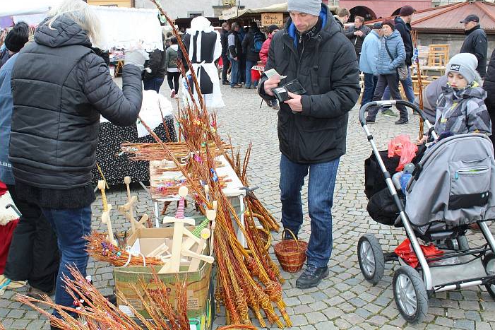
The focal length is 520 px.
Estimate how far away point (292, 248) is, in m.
3.795
